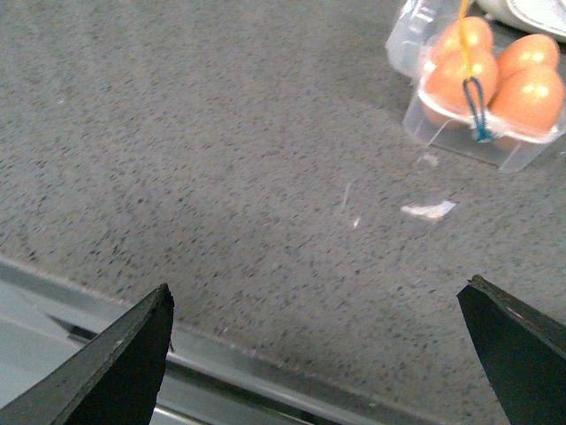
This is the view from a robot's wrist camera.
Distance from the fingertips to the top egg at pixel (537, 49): 26 cm.
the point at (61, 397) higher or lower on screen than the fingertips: Lower.
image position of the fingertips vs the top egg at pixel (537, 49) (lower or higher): Lower.
